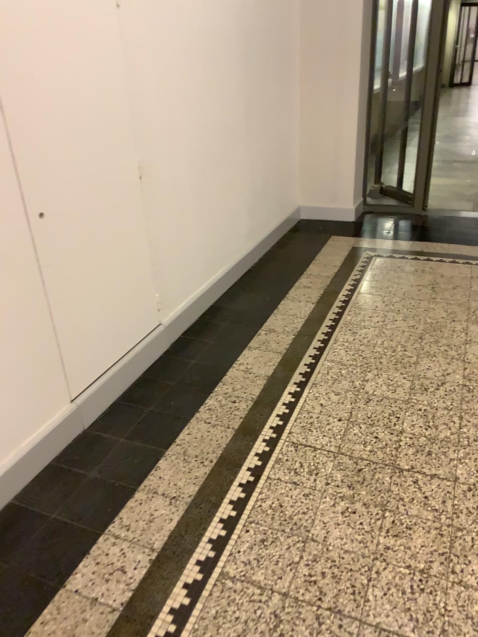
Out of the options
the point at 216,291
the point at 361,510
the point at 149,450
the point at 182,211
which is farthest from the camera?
the point at 216,291

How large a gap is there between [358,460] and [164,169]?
1.58 meters

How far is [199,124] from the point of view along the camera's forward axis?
9.08 feet

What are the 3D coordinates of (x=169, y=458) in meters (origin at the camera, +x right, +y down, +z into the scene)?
(-0.25, 0.54, 1.95)

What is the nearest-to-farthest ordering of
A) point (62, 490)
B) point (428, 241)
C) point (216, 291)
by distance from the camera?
point (62, 490)
point (216, 291)
point (428, 241)

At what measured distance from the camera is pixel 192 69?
2611mm

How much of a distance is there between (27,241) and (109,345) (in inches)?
26.5

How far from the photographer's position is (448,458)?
188 centimetres

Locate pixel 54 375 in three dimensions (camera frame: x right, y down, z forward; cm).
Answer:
(-69, 24, 198)

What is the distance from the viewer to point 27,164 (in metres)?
1.71

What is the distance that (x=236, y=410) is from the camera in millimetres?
2195

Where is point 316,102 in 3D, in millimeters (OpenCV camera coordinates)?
(609, -1631, 4102)

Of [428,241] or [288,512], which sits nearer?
[288,512]

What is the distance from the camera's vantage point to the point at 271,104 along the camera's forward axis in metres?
3.67

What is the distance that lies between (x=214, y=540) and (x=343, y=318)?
1.59 m

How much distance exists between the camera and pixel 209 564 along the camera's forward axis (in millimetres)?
1534

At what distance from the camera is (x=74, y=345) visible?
2.06 meters

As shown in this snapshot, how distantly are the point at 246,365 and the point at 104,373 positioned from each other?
2.15 feet

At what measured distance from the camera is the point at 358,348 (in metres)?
2.61

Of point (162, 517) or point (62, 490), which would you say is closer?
point (162, 517)

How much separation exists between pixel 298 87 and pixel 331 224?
1110mm

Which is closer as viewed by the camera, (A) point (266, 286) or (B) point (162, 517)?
(B) point (162, 517)

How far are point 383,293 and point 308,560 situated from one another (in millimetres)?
1937
